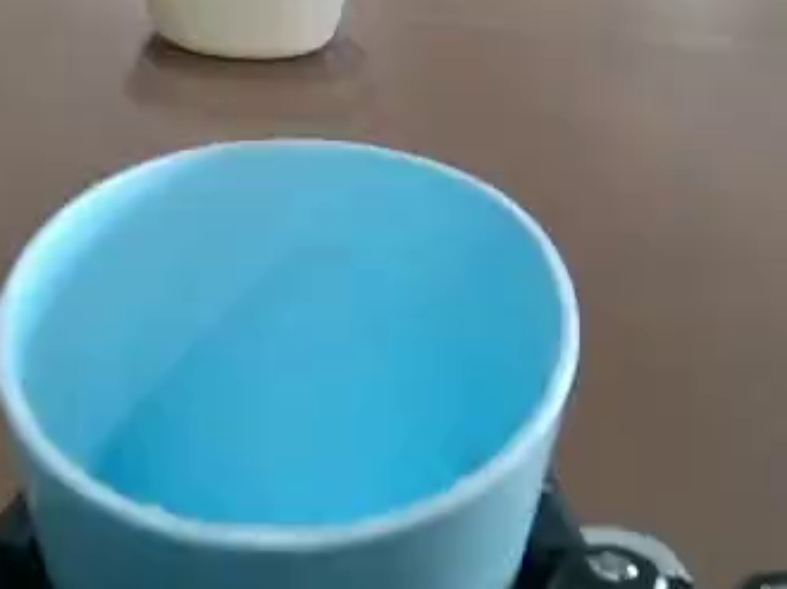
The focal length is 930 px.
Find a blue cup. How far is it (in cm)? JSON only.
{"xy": [289, 358], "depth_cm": 15.1}
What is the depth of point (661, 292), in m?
0.294
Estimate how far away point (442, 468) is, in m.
0.145
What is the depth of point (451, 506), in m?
0.084
